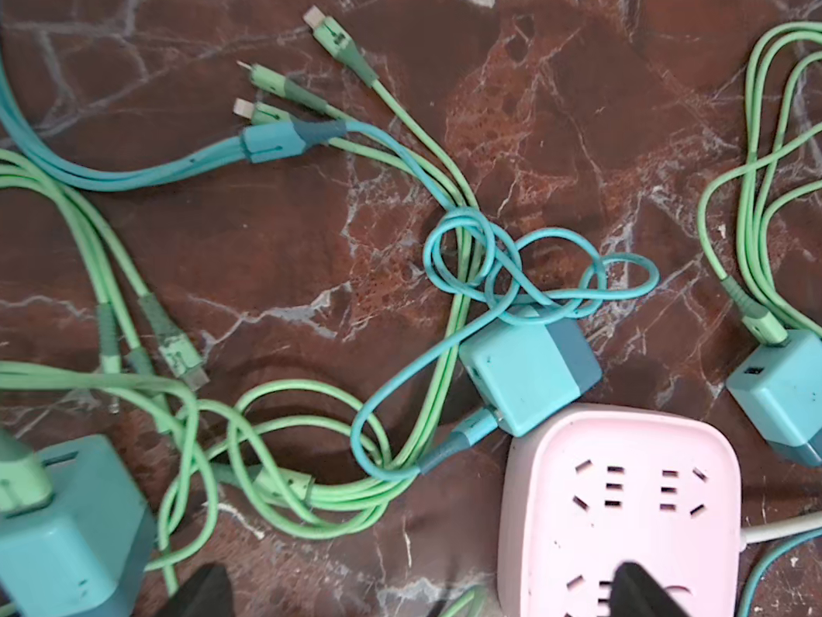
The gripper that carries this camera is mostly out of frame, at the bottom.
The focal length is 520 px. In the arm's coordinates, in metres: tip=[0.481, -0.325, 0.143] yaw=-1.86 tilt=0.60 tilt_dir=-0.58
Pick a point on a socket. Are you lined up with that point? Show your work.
Socket: at (623, 481)
Going straight down, the gripper lands at: (360, 471)
Gap right in the picture ≈ 0.106 m
Gap up in the picture ≈ -0.007 m
Picture right, in the arm's axes = (cos(yaw), sin(yaw)) = (cos(-1.86), sin(-1.86)) = (-0.285, -0.958)
Picture up, in the arm's axes = (-sin(yaw), cos(yaw)) = (0.958, -0.285)
Move = gap right × picture right + gap up × picture up = 0.106 × (-0.285, -0.958) + (-0.007) × (0.958, -0.285) = (-0.037, -0.100) m
Target = tip + move = (0.481, -0.325) + (-0.037, -0.100) = (0.444, -0.425) m
Length of the move = √((-0.037)² + (-0.100)²) = 0.107 m
Lined up (within 0.02 m)? 0.107 ≥ 0.02, so no
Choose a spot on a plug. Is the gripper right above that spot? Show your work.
Plug: at (794, 390)
Going straight down, the gripper lands at: (360, 471)
Gap right in the picture ≈ 0.195 m
Gap up in the picture ≈ 0.026 m
Picture right, in the arm's axes = (cos(yaw), sin(yaw)) = (cos(-1.86), sin(-1.86)) = (-0.285, -0.958)
Picture up, in the arm's axes = (-sin(yaw), cos(yaw)) = (0.958, -0.285)
Move = gap right × picture right + gap up × picture up = 0.195 × (-0.285, -0.958) + 0.026 × (0.958, -0.285) = (-0.031, -0.194) m
Target = tip + move = (0.481, -0.325) + (-0.031, -0.194) = (0.450, -0.519) m
Length of the move = √((-0.031)² + (-0.194)²) = 0.196 m
Lined up (within 0.02 m)? 0.196 ≥ 0.02, so no
